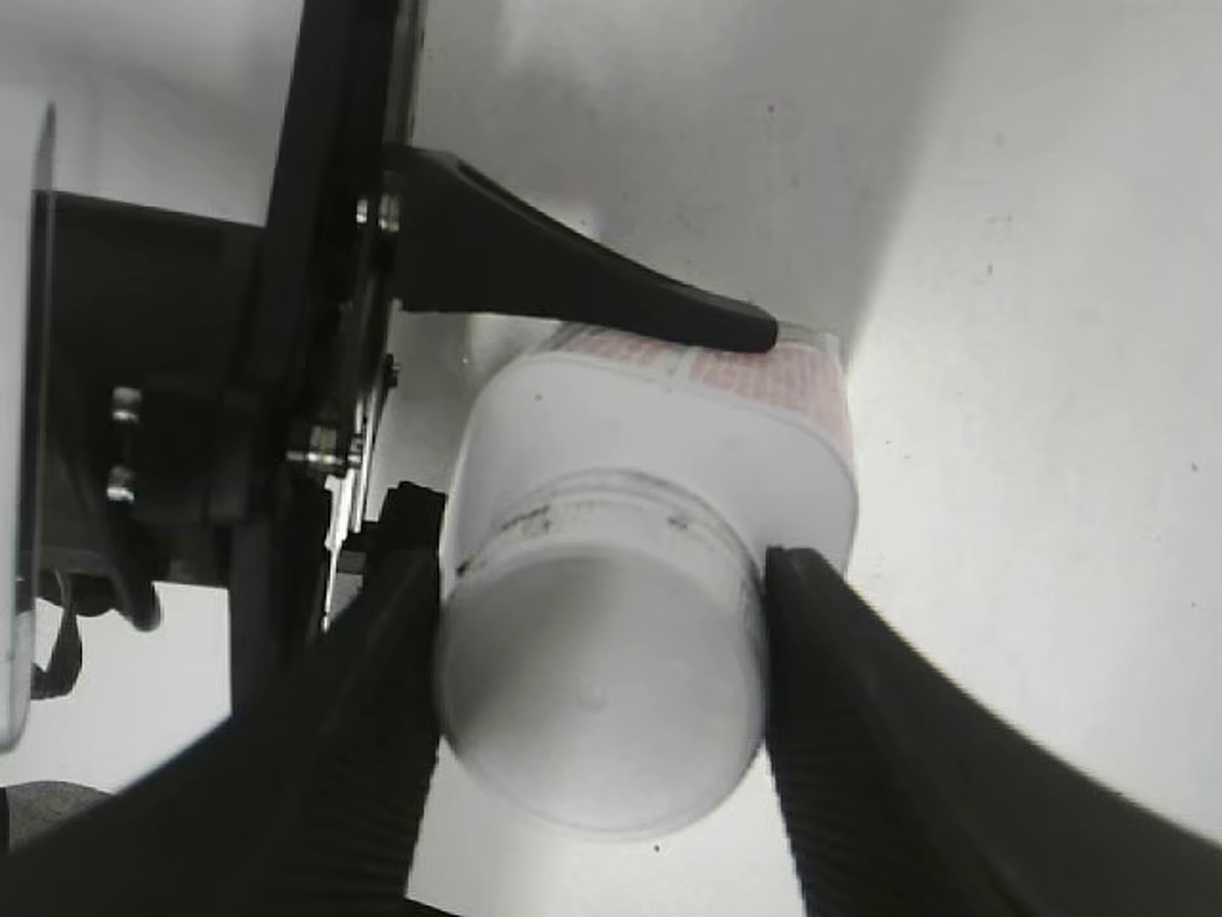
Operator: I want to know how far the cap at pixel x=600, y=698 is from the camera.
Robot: approx. 10.6 centimetres
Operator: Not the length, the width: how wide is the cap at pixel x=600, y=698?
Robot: approx. 3.7 centimetres
